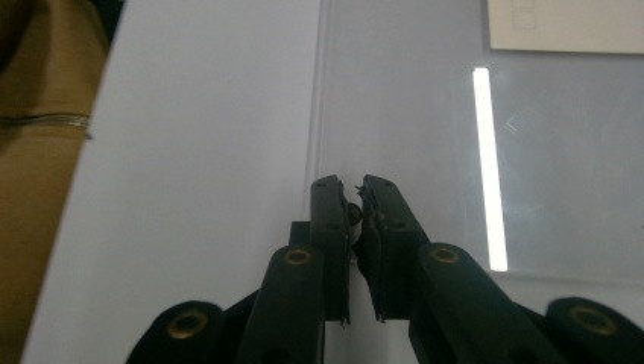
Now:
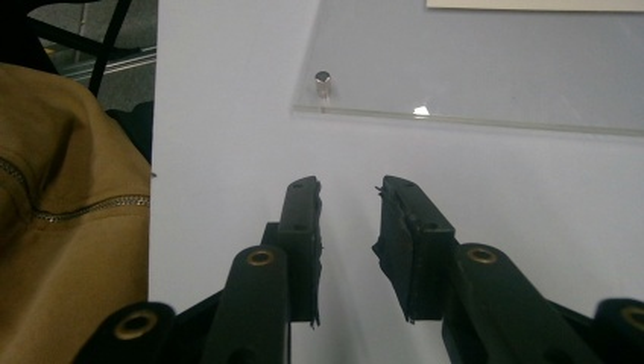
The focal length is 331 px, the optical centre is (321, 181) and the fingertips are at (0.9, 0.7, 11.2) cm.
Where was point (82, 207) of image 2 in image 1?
[27, 115]
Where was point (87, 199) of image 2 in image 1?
[33, 107]
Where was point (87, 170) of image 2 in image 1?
[40, 70]
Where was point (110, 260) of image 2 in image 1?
[41, 188]
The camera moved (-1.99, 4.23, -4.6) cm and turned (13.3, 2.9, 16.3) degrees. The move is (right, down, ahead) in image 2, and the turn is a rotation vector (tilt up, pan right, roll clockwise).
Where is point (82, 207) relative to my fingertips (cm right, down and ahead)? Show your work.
Match in image 1: (27, 115)
Lens distortion: small
With the camera's turn undone = (27, 115) rotated by (-13.3, -2.9, -16.3) degrees = (-4, 283)
Disparity in x = -4 - 82 = -86 px
Pixels from centre = -4 - 321 = -325 px
Depth = (focal length × move right - pixels from centre × move ahead) / disparity = (331 × (-1.99) - (-325) × (-4.6)) / (-86) = (-658.69 - 1495) / (-86) = -2153.69 / (-86) = 25.0 cm
Right of the camera ≈ -18.2 cm
Down from the camera ≈ 1.9 cm
Offset = (right, down, depth) - fingertips = (-18.2, 1.9, 25.0) - (0.9, 0.7, 11.2) = (-19.1, 1.2, 13.8) cm
Between the fingers? no
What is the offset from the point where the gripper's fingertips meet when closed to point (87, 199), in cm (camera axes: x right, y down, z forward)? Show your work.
Match in image 1: (33, 107)
Lens distortion: small
With the camera's turn undone = (33, 107) rotated by (-13.3, -2.9, -16.3) degrees = (2, 272)
Disparity in x = 2 - 87 = -85 px
Pixels from centre = 2 - 321 = -319 px
Depth = (focal length × move right - pixels from centre × move ahead) / disparity = (331 × (-1.99) - (-319) × (-4.6)) / (-85) = (-658.69 - 1467.4) / (-85) = -2126.09 / (-85) = 25.0 cm
Right of the camera ≈ -17.8 cm
Down from the camera ≈ 1.4 cm
Offset = (right, down, depth) - fingertips = (-17.8, 1.4, 25.0) - (0.9, 0.7, 11.2) = (-18.7, 0.7, 13.8) cm
Between the fingers? no
